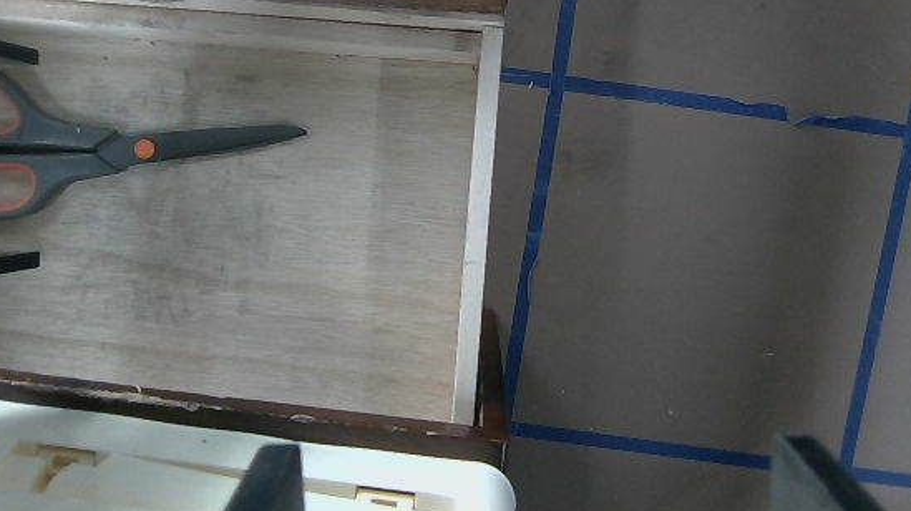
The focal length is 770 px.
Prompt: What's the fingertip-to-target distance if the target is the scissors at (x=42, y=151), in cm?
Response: 32.1 centimeters

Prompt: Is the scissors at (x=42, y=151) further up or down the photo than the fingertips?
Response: up

